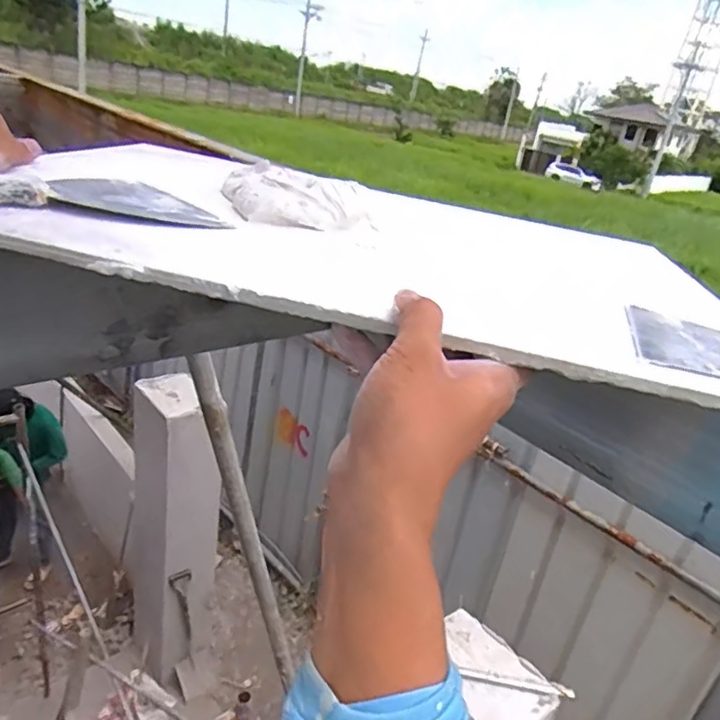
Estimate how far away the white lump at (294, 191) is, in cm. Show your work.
Endpoints: (221, 190), (365, 212)
Physical size ≈ 12.2 cm
Size in pixels = sqrt((365 - 221)^2 + (212 - 190)^2) = 146 px
Focal length ≈ 600 px
Depth = focal length * physical size / size in pixels = 600 * 12.2 / 146 = 50.1 cm
